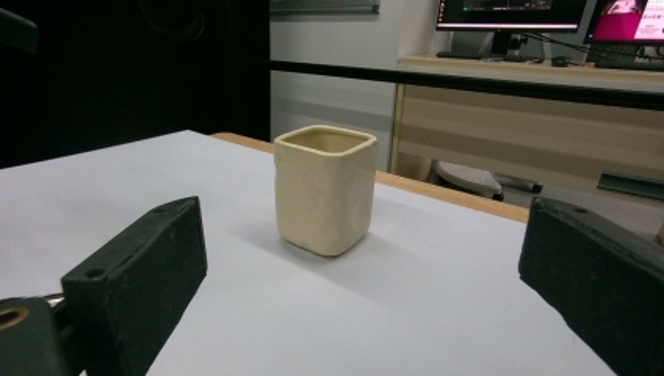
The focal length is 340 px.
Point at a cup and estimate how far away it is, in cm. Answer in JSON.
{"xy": [323, 202], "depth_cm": 29.5}
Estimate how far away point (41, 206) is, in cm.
40.5
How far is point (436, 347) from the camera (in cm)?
23.3
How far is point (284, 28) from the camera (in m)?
1.714
